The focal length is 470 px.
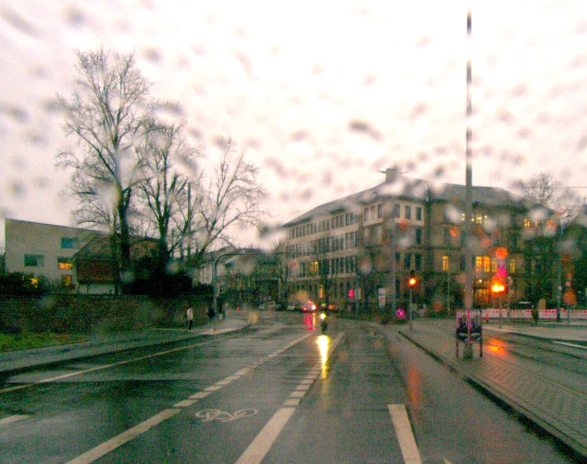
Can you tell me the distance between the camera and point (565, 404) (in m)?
6.22

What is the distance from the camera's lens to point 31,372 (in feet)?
43.8

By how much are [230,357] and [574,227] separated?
2372 inches

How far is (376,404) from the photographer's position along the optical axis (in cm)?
736

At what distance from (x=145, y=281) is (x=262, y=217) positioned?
10.6m

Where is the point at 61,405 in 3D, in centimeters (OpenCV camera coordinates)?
(-413, 318, 880)

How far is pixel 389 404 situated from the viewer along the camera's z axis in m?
7.33

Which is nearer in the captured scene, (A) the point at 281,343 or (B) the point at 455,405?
(B) the point at 455,405

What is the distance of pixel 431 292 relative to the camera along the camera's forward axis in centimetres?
7188

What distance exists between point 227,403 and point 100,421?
1972 millimetres

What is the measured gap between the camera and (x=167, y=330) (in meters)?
31.7

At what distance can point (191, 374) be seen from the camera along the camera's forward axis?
12118 mm

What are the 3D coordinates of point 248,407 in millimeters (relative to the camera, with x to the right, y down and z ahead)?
(-717, 2986, 7804)

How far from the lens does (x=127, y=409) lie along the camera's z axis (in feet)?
26.2

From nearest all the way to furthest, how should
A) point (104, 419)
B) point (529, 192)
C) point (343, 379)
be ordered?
point (104, 419) < point (343, 379) < point (529, 192)

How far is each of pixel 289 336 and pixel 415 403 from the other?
18100 millimetres

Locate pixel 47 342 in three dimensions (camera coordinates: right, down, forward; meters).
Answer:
(-9.90, 4.69, 20.51)

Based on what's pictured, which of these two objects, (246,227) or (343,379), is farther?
(246,227)

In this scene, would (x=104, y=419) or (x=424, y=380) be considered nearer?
(x=104, y=419)

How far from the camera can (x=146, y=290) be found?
3361 cm

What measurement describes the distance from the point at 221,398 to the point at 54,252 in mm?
85867

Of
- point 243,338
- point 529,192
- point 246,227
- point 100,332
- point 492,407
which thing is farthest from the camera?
point 529,192

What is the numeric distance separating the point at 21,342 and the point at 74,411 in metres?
13.5
